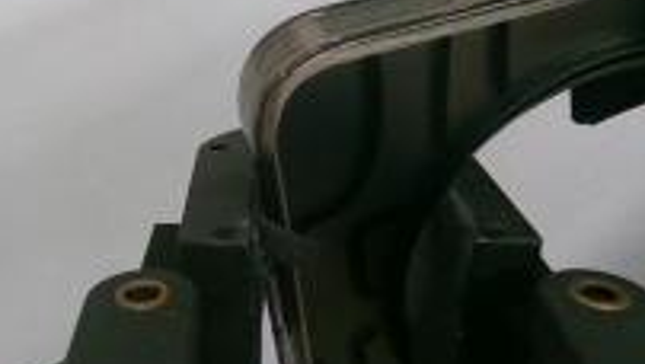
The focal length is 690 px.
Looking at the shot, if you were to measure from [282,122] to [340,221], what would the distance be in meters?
0.016

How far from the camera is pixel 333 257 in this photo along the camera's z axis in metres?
0.092

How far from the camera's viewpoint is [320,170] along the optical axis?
0.283 feet

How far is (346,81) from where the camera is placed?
8.1cm

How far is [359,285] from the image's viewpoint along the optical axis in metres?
0.094

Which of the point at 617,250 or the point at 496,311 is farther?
the point at 617,250

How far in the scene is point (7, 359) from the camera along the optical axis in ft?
0.668

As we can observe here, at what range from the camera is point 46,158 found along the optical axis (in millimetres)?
244

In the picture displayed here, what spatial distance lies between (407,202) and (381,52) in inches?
0.82

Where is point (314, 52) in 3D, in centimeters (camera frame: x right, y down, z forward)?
(-0.1, -1.5, 7.9)

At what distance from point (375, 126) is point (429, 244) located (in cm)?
1.8

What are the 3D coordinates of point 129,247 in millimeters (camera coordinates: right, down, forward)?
(-68, 23, 237)

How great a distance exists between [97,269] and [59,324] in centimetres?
2.3

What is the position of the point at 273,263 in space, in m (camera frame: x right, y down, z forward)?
(-0.007, 0.011, 0.090)

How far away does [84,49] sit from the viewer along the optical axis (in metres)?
0.277

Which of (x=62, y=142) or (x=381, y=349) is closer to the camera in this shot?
(x=381, y=349)

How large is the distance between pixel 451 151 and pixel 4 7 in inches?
9.74

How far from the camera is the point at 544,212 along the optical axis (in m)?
0.305

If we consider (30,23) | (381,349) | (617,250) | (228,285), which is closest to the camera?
(228,285)

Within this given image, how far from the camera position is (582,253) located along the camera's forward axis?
0.299 meters

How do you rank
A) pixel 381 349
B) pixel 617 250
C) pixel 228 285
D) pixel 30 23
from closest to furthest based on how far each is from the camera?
1. pixel 228 285
2. pixel 381 349
3. pixel 30 23
4. pixel 617 250

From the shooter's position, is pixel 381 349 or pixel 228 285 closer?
pixel 228 285
